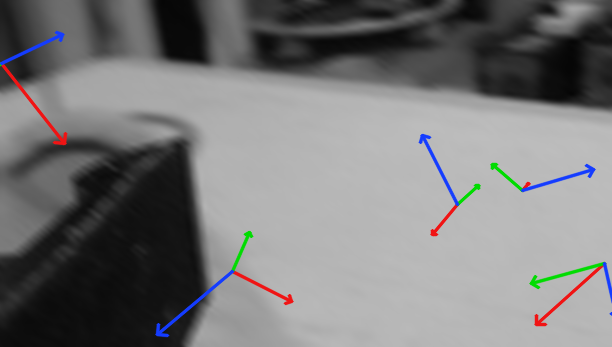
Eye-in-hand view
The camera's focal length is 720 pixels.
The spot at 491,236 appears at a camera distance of 13.2 inches.
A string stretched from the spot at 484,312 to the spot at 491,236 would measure 2.4 inches.
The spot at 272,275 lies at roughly 13.3 inches from the camera.
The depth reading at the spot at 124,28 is 62.0 inches.
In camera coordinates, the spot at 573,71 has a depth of 66.2 inches.
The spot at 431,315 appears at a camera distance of 11.4 inches.
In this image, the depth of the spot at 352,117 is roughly 20.0 inches.
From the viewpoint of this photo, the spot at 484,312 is 11.2 inches away.
